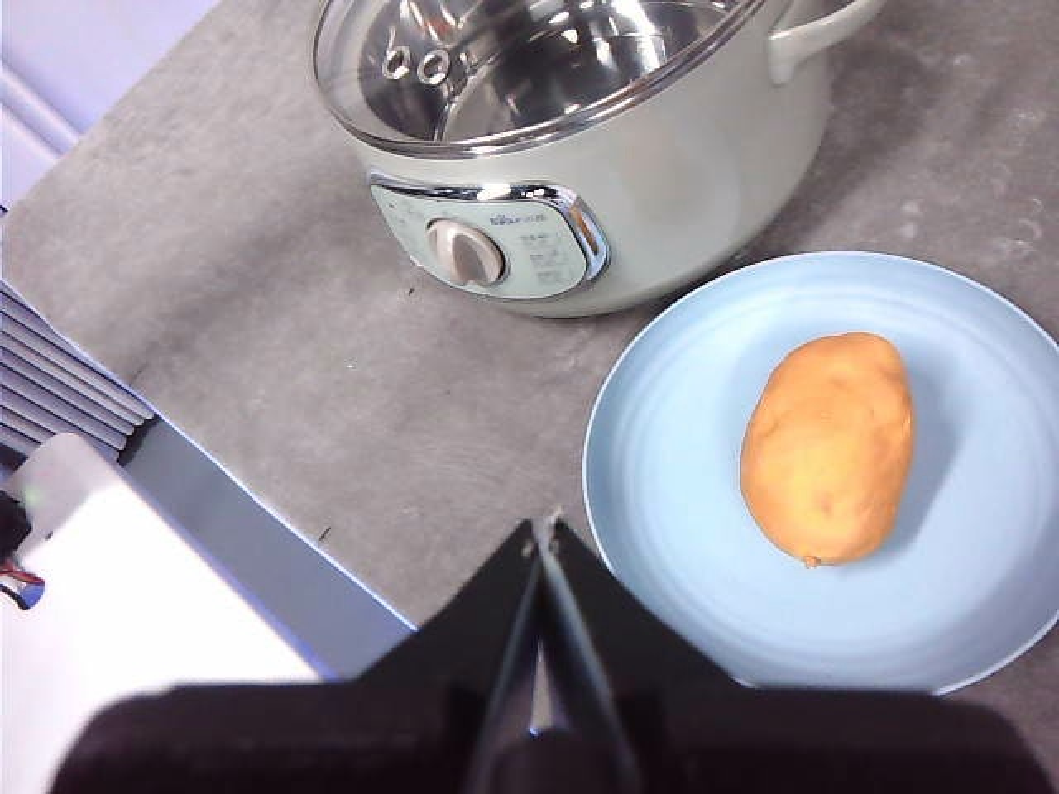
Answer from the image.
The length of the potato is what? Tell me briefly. End to end, the potato spans about 91 mm.
